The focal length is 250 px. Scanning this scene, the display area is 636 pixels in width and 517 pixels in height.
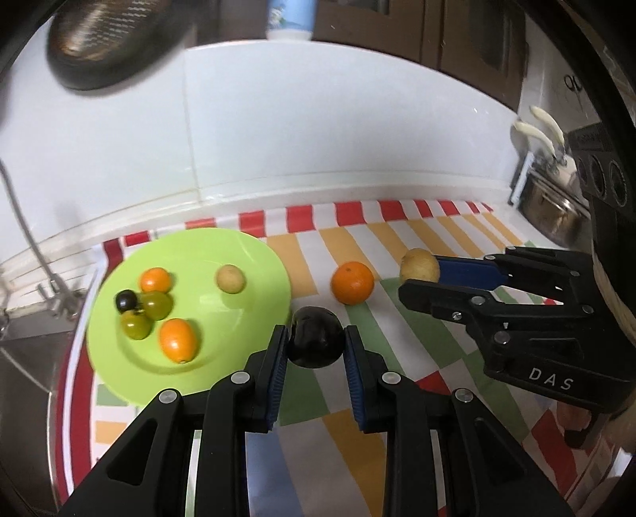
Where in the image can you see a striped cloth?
(429, 247)

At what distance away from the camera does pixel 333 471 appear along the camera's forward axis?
0.122 meters

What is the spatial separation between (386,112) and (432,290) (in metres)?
0.287

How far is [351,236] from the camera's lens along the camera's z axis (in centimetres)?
31.5

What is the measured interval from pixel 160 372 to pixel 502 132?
688mm

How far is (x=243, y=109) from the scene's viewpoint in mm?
230

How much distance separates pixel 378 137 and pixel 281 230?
0.640 feet

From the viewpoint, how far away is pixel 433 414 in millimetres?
62

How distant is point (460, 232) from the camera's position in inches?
13.66

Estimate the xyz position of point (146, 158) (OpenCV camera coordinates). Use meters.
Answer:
(-0.205, -0.135, 0.222)

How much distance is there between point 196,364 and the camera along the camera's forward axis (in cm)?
16.8

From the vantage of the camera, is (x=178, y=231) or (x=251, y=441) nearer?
(x=251, y=441)

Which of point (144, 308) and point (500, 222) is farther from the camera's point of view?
point (500, 222)

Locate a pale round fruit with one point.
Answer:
(229, 278)

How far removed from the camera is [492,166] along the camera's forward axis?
0.414 m

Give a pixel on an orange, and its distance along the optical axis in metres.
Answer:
[353, 282], 0.215 metres

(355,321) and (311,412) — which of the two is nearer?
(311,412)

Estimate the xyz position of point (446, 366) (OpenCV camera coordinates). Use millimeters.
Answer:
(116, 85, 181)

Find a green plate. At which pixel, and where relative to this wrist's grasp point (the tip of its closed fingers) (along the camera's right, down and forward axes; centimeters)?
(239, 247), offset (-8.4, -6.0, 13.1)

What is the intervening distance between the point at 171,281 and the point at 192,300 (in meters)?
0.042

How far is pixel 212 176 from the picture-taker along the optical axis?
0.899 feet

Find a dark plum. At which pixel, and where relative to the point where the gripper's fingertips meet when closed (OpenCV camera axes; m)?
(315,338), offset (0.000, -0.003, -0.021)
